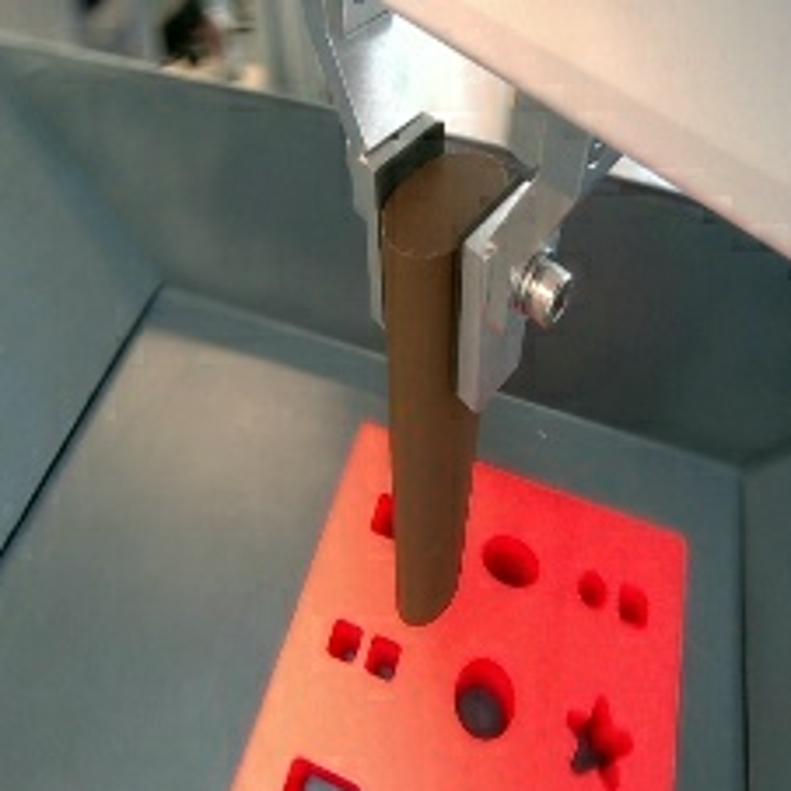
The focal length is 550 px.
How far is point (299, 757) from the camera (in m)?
0.307
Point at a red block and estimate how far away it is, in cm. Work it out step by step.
Pixel: (519, 743)
Edges: (281, 652), (675, 787)
Size in the image = sqrt((675 - 281)^2 + (787 - 652)^2) = 416 px
Real size: about 23.1 cm
Distance from the camera = focal length * real size / size in the image = 550 * 23.1 / 416 = 30.5 cm
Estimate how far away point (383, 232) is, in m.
0.118
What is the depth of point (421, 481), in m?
0.164
